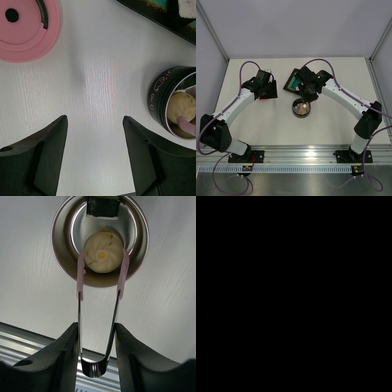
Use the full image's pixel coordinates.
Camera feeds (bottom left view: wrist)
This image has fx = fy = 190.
How far must the arm move sideways so the gripper is aligned with the dark block at (102, 206)? Report lengths in centimetres. Return JSON. Count left as positive. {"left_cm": -0.6}
Along the approach axis only, how far from the fingertips to the small round steel lunch box at (59, 229)? Report lengths in centimetres. Return JSON. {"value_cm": 14.5}
What side-to-side motion aligns the claw with the small round steel lunch box at (59, 229)? Report lengths in centimetres. Return JSON. Count left as positive. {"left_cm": 4.9}
What's the range from the camera to the dark block at (102, 206)? Report lengths in centimetres. Return JSON. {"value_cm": 22.0}
